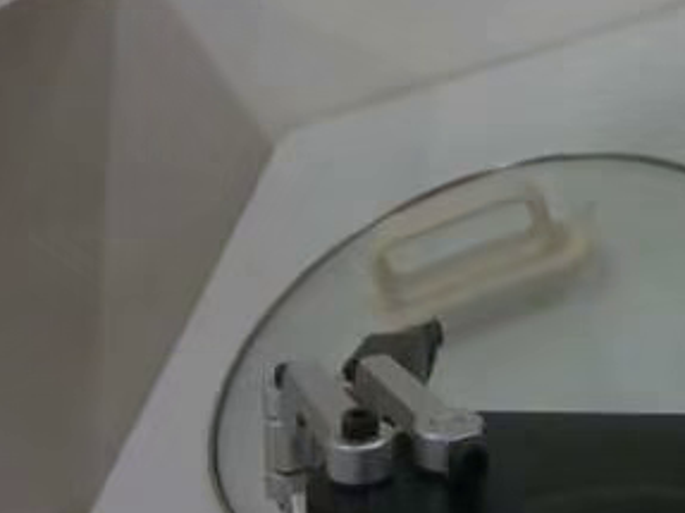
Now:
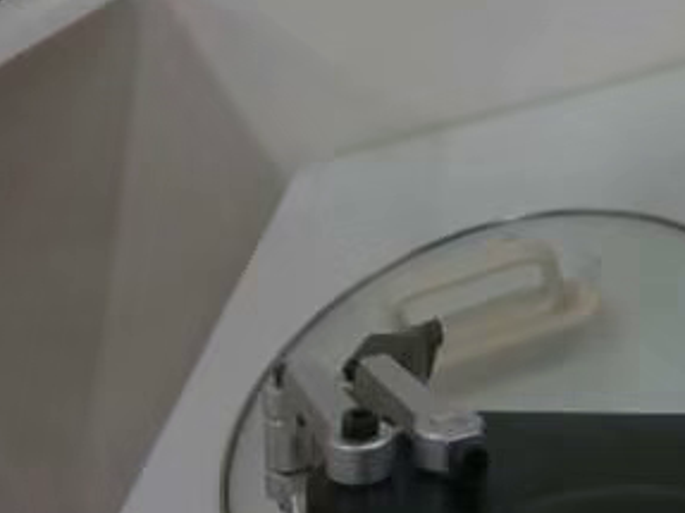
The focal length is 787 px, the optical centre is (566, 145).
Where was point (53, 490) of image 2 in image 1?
[61, 467]
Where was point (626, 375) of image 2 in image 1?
[621, 314]
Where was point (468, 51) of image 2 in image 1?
[453, 3]
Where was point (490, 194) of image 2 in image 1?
[479, 145]
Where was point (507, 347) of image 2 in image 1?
[497, 290]
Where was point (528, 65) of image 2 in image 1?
[515, 15]
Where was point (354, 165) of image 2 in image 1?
[341, 125]
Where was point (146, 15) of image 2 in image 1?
out of view
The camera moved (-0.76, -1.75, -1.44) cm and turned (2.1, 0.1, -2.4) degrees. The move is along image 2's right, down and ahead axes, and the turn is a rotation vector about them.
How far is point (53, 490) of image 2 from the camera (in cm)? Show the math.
Same point in image 1: (61, 467)
Lens distortion: too large to triangulate
Estimated depth ≈ 86.2 cm
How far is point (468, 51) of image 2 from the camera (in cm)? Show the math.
Same point in image 1: (453, 3)
Lens distortion: small
Corrected for the turn = (453, 3) rotated by (-2.1, -0.1, 2.4) degrees = (458, 28)
Disparity in y = 28 − 51 = -23 px
Pixels from centre = 28 − 145 = -117 px
Depth = (focal length × move down − pixels from centre × move ahead) ÷ disparity = (787 × (-1.75) − (-117) × (-1.44)) ÷ (-23) = (-1377.25 − 168.48) ÷ (-23) = -1545.73 ÷ (-23) = 67.2 cm
